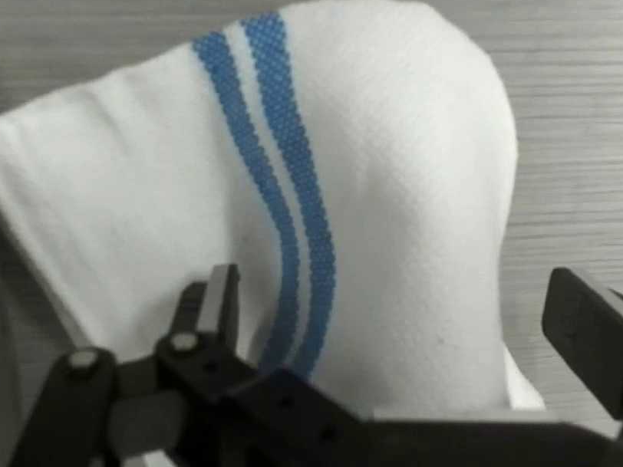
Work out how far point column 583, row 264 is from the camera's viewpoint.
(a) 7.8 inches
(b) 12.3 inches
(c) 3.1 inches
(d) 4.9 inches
(a)
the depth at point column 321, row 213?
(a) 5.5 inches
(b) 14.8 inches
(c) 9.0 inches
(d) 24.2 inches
(a)
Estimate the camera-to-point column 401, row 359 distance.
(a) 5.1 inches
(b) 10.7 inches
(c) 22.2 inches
(a)
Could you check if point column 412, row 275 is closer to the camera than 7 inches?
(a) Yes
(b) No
(a)
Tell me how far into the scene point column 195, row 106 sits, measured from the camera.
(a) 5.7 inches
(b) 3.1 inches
(a)
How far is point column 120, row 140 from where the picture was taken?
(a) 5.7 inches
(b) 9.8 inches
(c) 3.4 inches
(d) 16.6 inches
(a)
